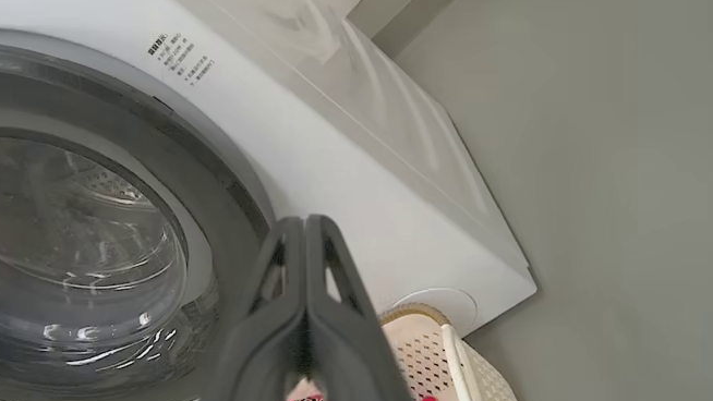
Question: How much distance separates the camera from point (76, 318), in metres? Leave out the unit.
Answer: 0.611

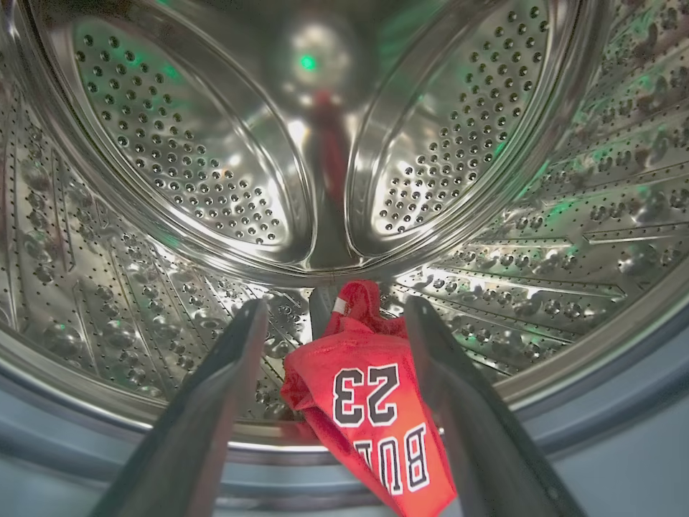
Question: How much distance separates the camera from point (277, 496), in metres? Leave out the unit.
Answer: 0.170

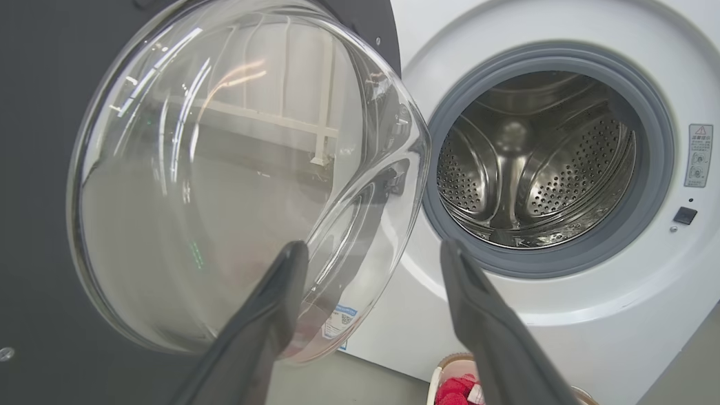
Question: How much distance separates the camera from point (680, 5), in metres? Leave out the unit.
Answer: 0.337

